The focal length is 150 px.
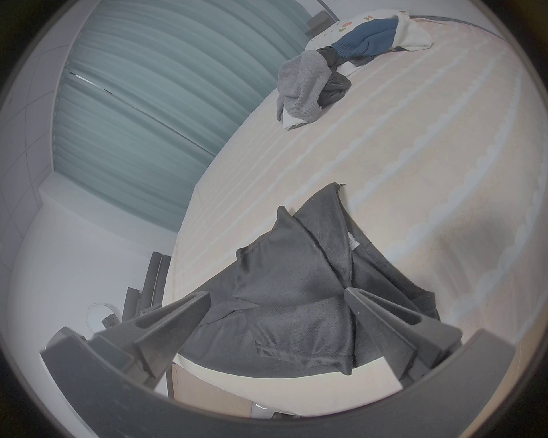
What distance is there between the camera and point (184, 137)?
1.311m

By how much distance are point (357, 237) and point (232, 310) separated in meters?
0.238

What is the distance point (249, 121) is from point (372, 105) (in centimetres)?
92.6

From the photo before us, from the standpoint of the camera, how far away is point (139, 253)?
1613 mm

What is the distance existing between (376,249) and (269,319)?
0.159 metres

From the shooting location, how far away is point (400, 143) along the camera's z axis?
14.1cm

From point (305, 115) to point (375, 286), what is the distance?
340 mm

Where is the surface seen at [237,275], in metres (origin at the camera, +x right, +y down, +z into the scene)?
(-0.069, 0.104, 0.262)

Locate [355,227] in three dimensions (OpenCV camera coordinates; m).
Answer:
(0.091, 0.009, 0.152)

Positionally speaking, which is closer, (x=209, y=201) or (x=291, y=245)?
(x=291, y=245)

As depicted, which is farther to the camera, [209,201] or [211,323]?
[209,201]

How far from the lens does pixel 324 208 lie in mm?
188

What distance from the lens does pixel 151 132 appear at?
1.165 metres

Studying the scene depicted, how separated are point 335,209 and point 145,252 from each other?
2.499m

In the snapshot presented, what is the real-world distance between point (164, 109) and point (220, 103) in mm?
595

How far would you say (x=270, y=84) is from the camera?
1.085m

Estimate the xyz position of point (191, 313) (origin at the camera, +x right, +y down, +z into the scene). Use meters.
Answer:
(-0.046, 0.052, 0.067)

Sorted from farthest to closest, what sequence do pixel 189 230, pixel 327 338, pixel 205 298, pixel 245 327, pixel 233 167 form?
pixel 189 230 → pixel 233 167 → pixel 245 327 → pixel 327 338 → pixel 205 298

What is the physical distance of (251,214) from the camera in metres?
0.328

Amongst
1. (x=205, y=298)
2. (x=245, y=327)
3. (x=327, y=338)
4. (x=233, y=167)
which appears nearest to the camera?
(x=205, y=298)

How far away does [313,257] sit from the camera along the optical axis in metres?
0.170

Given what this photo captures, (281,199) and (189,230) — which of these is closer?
(281,199)

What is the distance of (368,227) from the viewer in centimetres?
14.3
